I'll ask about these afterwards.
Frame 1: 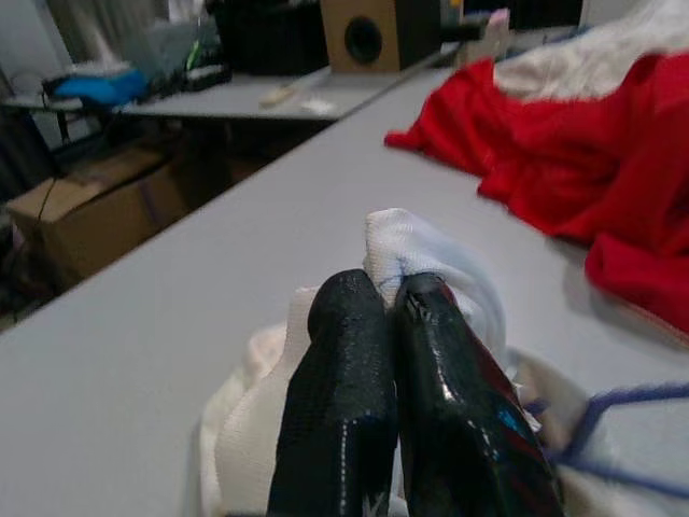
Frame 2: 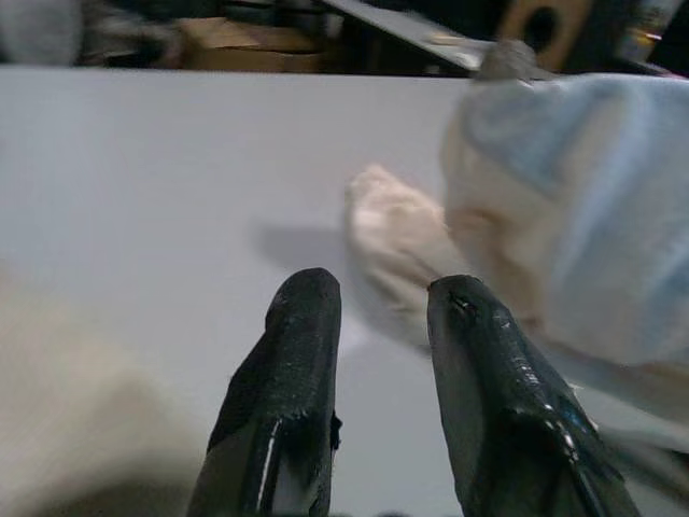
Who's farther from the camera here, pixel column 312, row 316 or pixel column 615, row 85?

Pixel column 615, row 85.

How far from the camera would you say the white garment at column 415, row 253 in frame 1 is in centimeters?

Around 10.1 cm.

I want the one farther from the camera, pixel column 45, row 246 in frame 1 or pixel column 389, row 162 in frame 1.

Pixel column 45, row 246 in frame 1.

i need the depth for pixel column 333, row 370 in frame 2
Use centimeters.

Around 7.4 cm.

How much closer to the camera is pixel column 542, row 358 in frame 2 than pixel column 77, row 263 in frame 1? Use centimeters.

93.9 cm.

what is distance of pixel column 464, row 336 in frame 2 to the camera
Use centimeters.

Around 7.3 cm.

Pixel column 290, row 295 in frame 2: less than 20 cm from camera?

Yes.

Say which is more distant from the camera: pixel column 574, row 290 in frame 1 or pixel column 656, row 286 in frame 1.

Pixel column 574, row 290 in frame 1.

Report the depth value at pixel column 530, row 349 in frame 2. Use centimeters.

Around 6.9 cm.

